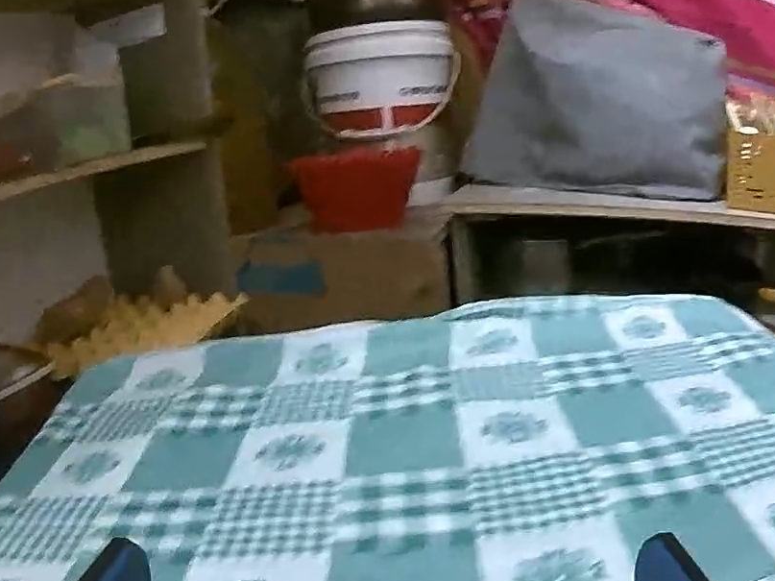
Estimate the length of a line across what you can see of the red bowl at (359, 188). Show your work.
True span ~ 18.2 cm
Edge pixels: (302, 196), (413, 183)
Apparent span = sqrt((413 - 302)**2 + (196 - 183)**2) = 112 px
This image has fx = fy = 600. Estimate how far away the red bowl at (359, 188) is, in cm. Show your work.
Depth = focal length * true span / apparent span = 600 * 18.2 / 112 = 97.5 cm
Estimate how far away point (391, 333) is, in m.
0.570
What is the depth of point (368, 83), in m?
1.007
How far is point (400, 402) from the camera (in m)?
0.462
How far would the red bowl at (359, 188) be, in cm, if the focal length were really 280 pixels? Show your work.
Depth = focal length * true span / apparent span = 280 * 18.2 / 112 = 45.5 cm
